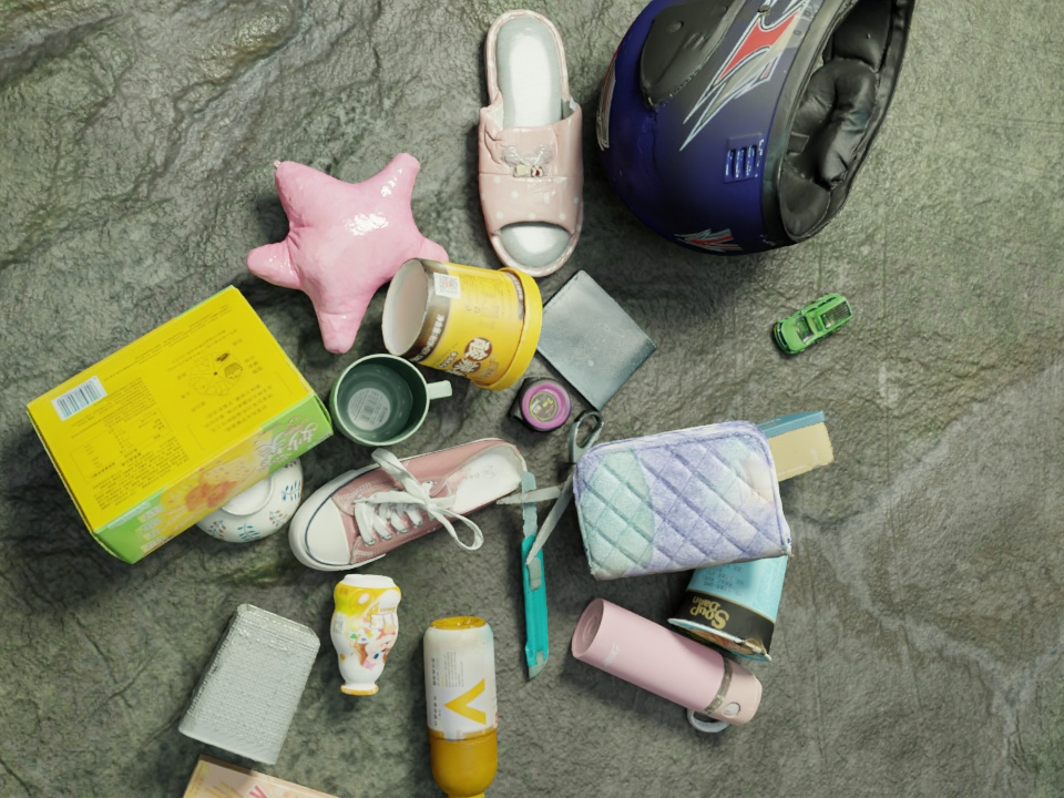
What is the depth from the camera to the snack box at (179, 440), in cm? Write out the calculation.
Edges: (67, 493), (291, 359)
Physical span across the view ≈ 22.8 cm
Span in pixels = √((291 − 67)² + (493 − 359)²) = 261 px
Focal length ≈ 1020 px
Distance from the camera = focal length × physical span / span in pixels = 1020 × 22.8 / 261 = 89.1 cm
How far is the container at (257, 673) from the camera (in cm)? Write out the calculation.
Edges: (277, 614), (224, 750)
Physical span across the view ≈ 13.2 cm
Span in pixels = √((277 − 224)² + (750 − 614)²) = 146 px
Distance from the camera = focal length × physical span / span in pixels = 1020 × 13.2 / 146 = 92.2 cm
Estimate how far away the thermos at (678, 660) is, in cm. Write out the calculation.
Edges: (577, 623), (758, 706)
Physical span across the view ≈ 20.5 cm
Span in pixels = √((758 − 577)² + (706 − 623)²) = 199 px
Distance from the camera = focal length × physical span / span in pixels = 1020 × 20.5 / 199 = 105.1 cm
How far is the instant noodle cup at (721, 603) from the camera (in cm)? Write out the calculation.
Edges: (667, 620), (776, 620)
Physical span across the view ≈ 11.2 cm
Span in pixels = 776 − 667 = 109 px
Distance from the camera = focal length × physical span / span in pixels = 1020 × 11.2 / 109 = 104.8 cm
